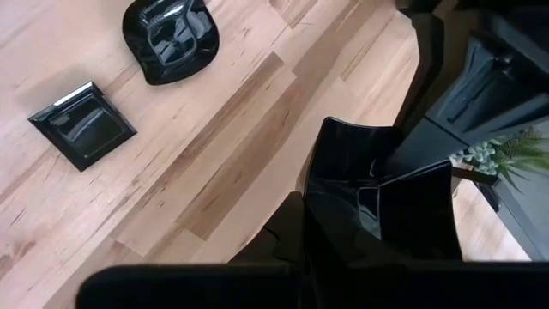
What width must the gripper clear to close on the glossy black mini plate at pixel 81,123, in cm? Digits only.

6

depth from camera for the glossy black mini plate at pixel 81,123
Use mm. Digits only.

263

